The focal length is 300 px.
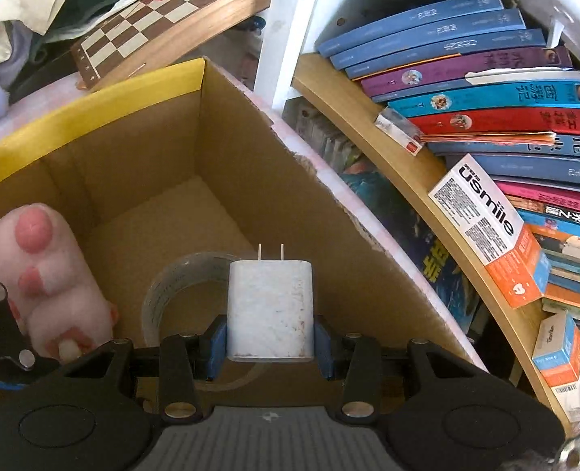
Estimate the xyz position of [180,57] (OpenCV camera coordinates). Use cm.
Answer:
(-11.7, -20.0, 27.8)

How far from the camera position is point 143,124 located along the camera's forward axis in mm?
167

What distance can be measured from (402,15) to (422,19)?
2.2cm

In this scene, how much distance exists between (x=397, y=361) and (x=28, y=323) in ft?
0.583

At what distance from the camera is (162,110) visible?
0.170m

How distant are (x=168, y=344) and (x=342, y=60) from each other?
0.352m

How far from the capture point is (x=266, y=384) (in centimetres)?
18.8

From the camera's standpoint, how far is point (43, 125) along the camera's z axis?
0.113m

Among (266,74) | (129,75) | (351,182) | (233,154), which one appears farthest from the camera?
(351,182)

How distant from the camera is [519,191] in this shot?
22.7 centimetres

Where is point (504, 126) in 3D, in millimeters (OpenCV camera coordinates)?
(196, -101, 211)

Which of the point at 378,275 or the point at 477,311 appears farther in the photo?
the point at 477,311

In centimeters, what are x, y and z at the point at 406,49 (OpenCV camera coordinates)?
(12.3, -19.1, 25.1)

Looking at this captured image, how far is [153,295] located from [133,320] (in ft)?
0.184

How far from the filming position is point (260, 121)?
147 mm

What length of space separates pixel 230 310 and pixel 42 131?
0.141 meters

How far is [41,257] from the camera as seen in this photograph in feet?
0.375

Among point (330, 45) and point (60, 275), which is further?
point (330, 45)

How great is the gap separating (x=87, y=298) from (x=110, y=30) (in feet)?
1.070

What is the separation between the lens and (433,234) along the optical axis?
0.363m

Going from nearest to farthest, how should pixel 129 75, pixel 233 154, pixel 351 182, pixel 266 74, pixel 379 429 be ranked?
pixel 379 429
pixel 233 154
pixel 129 75
pixel 266 74
pixel 351 182

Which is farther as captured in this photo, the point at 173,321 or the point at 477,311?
the point at 477,311

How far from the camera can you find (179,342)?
8.6cm
